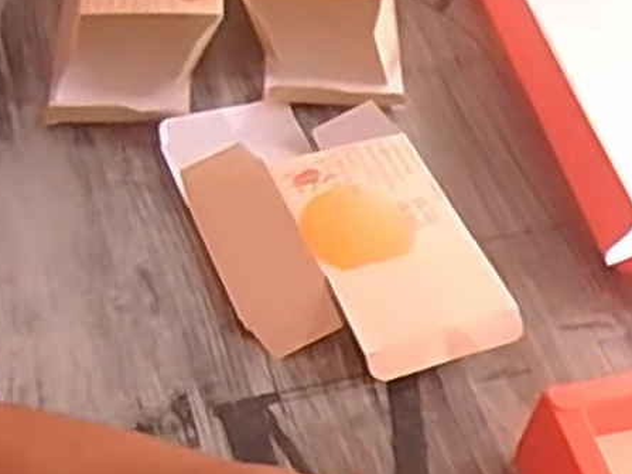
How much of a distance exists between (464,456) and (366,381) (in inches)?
2.36

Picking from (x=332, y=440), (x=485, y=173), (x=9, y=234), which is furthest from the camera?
(x=485, y=173)

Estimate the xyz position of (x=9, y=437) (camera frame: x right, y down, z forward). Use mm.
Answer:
(-124, 81, 414)

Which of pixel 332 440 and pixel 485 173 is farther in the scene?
pixel 485 173

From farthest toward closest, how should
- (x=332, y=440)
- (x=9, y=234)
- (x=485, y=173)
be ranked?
(x=485, y=173)
(x=9, y=234)
(x=332, y=440)

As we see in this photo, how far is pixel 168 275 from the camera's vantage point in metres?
0.560

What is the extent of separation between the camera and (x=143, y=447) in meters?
0.421

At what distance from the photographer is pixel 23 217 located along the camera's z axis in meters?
0.581

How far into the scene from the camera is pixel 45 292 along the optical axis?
21.49 inches

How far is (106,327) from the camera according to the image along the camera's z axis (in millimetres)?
541

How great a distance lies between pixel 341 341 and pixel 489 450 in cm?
9.0

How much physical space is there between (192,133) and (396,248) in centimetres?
14.6

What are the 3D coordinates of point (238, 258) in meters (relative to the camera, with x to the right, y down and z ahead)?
(-0.042, 0.011, 0.563)

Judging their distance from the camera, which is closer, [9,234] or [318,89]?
[9,234]

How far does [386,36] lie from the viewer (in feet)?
2.147

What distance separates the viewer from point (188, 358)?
1.738ft

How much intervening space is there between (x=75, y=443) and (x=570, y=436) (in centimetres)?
21.1

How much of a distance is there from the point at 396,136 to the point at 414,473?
0.201 m

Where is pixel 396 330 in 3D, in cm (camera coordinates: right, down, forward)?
(4.0, 4.6, 52.7)

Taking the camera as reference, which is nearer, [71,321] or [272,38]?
[71,321]

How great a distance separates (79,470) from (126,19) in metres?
0.311

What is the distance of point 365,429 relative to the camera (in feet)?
1.690

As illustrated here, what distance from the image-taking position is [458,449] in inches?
20.10
